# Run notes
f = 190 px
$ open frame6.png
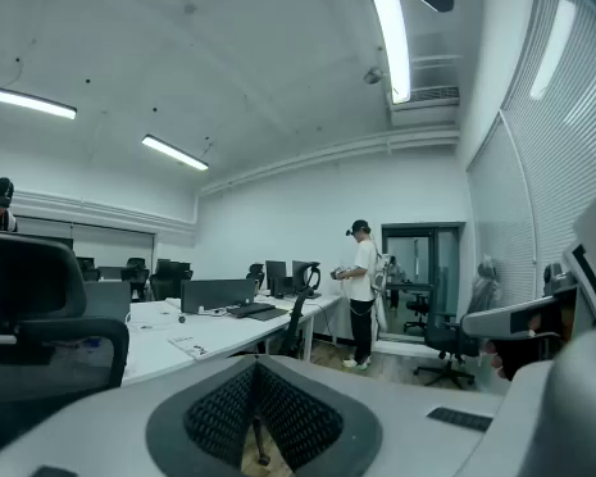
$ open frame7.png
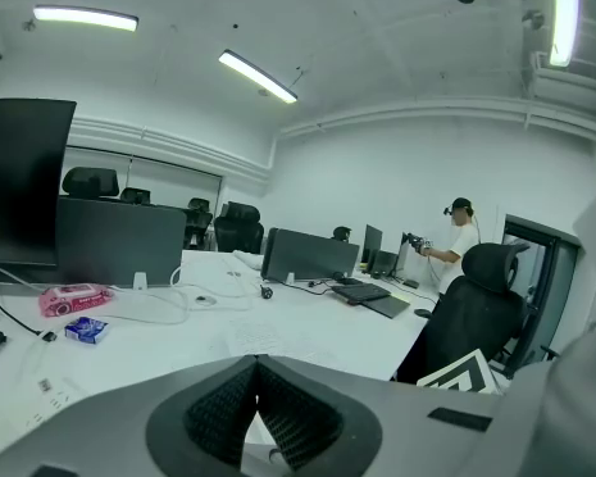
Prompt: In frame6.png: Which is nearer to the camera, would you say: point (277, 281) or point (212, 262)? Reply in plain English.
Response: Point (277, 281) is in front.

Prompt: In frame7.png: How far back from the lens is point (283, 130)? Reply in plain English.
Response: 3.64 m.

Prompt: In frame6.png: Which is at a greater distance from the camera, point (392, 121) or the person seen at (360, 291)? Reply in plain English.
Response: Point (392, 121) is farther.

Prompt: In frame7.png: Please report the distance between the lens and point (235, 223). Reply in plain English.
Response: It's roughly 1.63 m from the lens.

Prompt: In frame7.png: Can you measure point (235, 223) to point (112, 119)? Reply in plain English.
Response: Around 2.38 m, point to point.

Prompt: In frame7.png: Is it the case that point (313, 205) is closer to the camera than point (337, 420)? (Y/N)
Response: N

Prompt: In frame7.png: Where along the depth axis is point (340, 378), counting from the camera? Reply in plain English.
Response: Its depth is about 0.07 m.

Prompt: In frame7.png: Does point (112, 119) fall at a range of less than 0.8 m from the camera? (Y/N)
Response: N

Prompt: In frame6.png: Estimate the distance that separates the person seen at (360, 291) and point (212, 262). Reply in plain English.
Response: Just about 3.08 m.

